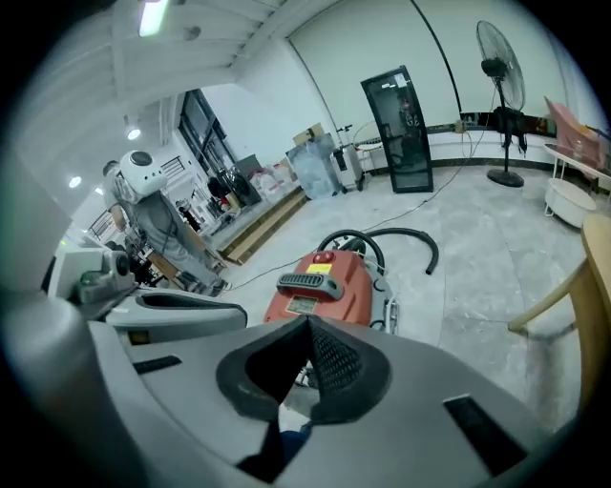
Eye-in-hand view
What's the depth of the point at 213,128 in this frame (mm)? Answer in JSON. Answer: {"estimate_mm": 3075}
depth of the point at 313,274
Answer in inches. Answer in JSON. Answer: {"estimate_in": 10.4}
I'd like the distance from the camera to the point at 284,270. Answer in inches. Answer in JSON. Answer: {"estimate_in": 45.3}
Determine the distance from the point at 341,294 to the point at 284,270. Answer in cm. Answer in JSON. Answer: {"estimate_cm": 94.2}
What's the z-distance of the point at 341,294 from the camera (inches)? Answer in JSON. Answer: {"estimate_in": 9.9}
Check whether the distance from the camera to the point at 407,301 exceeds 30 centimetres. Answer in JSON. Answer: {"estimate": true}
